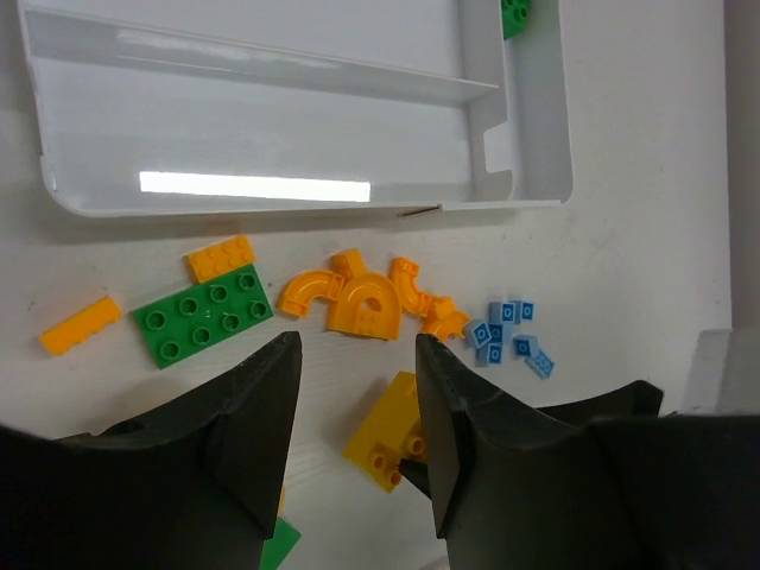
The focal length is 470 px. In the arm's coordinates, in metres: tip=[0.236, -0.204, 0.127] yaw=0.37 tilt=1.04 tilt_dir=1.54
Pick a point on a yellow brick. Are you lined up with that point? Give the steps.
Yellow brick: pixel (101, 314)
Going straight down, the gripper lands at: (251, 329)
Error right in the image ≈ -0.069 m
Error up in the image ≈ 0.010 m
Image right, in the arm's axes = (cos(yaw), sin(yaw)) = (cos(0.37), sin(0.37)) = (0.932, 0.362)
Image up, in the arm's axes = (-sin(yaw), cos(yaw)) = (-0.362, 0.932)
Move = error right × image right + error up × image up = -0.069 × (0.932, 0.362) + 0.010 × (-0.362, 0.932) = (-0.068, -0.016) m
Target = tip + move = (0.236, -0.204) + (-0.068, -0.016) = (0.168, -0.220) m
Distance to move = √((-0.068)² + (-0.016)²) = 0.070 m
Lined up (within 0.02 m)? 0.070 ≥ 0.02, so no
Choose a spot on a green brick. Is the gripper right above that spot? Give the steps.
Green brick: pixel (207, 314)
Going straight down, the gripper lands at: (251, 329)
Error right in the image ≈ -0.022 m
Error up in the image ≈ 0.009 m
Image right, in the arm's axes = (cos(yaw), sin(yaw)) = (cos(0.37), sin(0.37)) = (0.932, 0.362)
Image up, in the arm's axes = (-sin(yaw), cos(yaw)) = (-0.362, 0.932)
Move = error right × image right + error up × image up = -0.022 × (0.932, 0.362) + 0.009 × (-0.362, 0.932) = (-0.024, 0.000) m
Target = tip + move = (0.236, -0.204) + (-0.024, 0.000) = (0.212, -0.204) m
Distance to move = √((-0.024)² + 0.000²) = 0.024 m
Lined up (within 0.02 m)? 0.024 ≥ 0.02, so no
